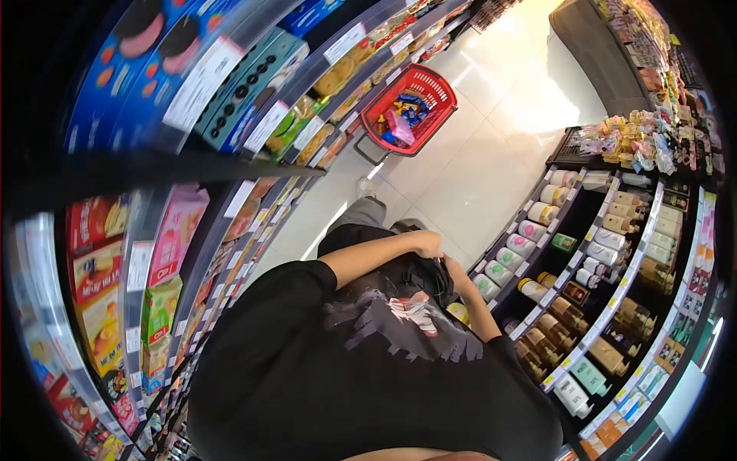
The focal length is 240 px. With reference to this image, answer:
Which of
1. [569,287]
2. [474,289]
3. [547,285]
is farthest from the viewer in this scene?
[547,285]

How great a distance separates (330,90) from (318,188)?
97.1cm

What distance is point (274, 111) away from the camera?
33.3cm

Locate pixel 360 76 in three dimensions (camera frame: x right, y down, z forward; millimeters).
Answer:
(-29, -426, 536)

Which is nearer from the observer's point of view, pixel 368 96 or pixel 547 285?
pixel 368 96

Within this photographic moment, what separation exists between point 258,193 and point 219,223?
17.6 centimetres

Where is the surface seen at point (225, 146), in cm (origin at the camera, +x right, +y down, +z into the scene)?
(-22.1, -13.4, 29.3)

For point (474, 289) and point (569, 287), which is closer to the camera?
point (474, 289)

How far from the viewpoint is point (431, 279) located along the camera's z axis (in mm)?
504

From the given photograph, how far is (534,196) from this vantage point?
1316 mm

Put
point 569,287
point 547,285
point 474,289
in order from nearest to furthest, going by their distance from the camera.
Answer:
point 474,289 → point 569,287 → point 547,285

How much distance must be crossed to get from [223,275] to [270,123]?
659 millimetres

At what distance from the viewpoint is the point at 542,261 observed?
1031mm

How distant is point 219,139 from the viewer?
11.02 inches

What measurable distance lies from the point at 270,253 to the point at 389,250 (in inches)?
47.65

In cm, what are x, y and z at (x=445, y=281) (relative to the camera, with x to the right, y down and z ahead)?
(16.9, 10.8, 50.9)

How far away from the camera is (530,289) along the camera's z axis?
0.982 metres

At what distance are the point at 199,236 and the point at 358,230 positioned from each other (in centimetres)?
40.2

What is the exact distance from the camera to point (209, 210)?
450mm

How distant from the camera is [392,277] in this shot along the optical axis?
46.6cm

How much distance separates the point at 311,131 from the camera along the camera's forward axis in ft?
1.886

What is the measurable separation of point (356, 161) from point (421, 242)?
112.6cm
